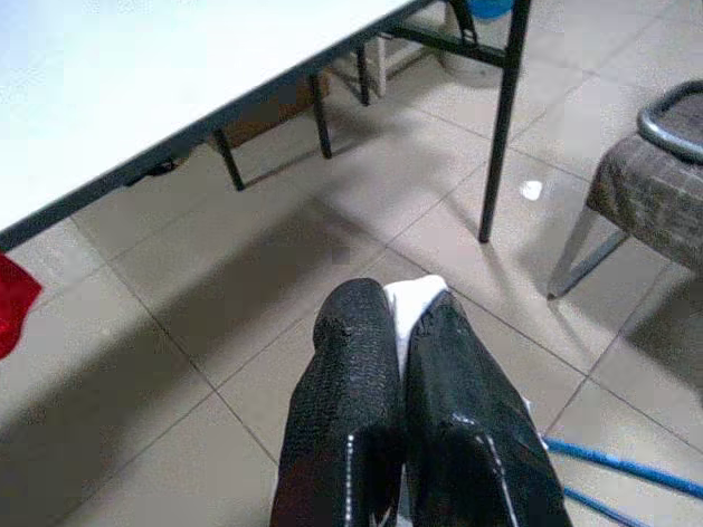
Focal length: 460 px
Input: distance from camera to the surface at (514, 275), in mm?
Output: About 1095 mm
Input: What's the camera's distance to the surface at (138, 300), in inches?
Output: About 45.6 in
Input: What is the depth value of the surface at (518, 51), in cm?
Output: About 80.1 cm
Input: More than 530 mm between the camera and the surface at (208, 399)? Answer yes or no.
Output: Yes
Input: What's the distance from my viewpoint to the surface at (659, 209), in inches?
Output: About 27.9 in
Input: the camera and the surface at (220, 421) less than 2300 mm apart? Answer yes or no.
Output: Yes
